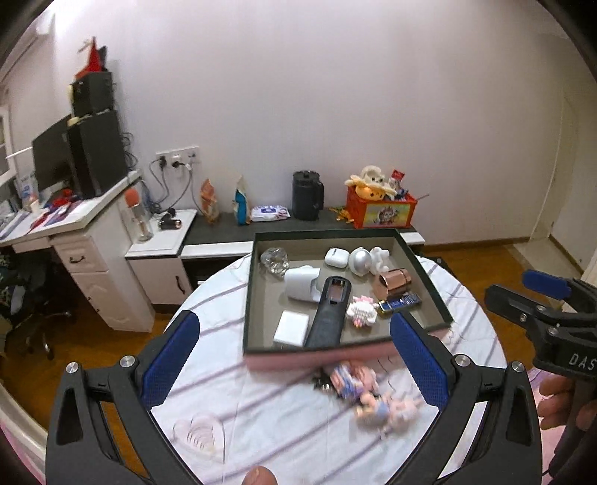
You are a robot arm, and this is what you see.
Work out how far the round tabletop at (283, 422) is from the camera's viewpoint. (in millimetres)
206 mm
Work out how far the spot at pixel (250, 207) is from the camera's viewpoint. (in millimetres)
1230 mm
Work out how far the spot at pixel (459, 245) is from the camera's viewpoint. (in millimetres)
1586 mm
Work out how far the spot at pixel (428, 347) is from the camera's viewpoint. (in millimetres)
73 mm
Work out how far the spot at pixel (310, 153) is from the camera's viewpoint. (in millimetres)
1094 mm
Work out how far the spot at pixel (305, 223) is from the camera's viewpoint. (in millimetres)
1133 mm
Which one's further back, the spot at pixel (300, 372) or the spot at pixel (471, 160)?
The spot at pixel (471, 160)
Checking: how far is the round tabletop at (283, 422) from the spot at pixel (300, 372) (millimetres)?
71 mm
